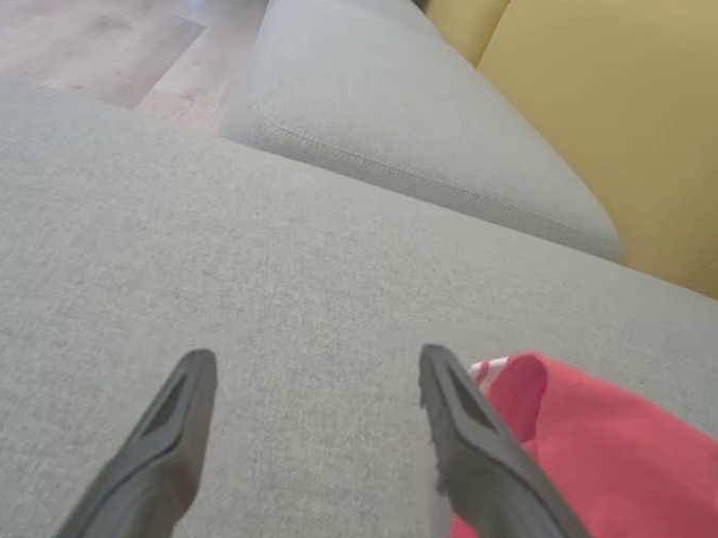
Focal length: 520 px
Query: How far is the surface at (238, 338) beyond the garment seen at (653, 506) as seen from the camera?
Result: 4.2 cm
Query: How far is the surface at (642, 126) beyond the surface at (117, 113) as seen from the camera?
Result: 45.3 cm
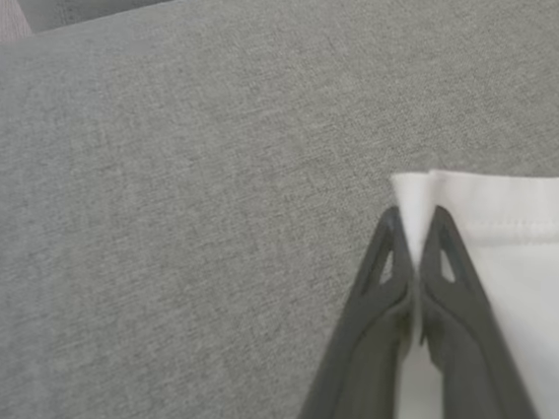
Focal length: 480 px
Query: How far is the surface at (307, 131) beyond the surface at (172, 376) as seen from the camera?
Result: 3.1 cm
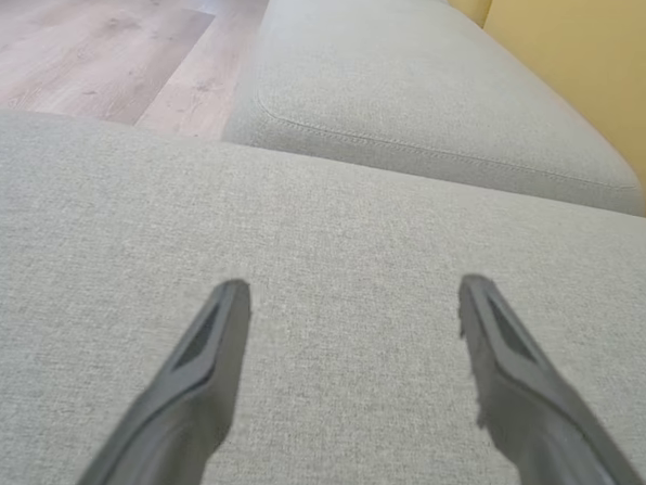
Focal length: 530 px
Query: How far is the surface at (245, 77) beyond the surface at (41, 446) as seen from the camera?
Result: 58.0 cm
